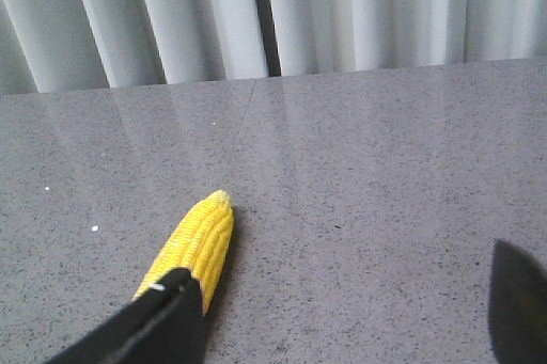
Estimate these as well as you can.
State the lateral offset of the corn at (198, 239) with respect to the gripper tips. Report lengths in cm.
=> left: 11.3 centimetres
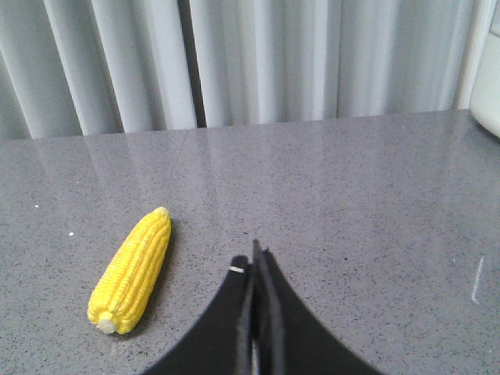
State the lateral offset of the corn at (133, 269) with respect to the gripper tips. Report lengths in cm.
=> left: 11.6 centimetres
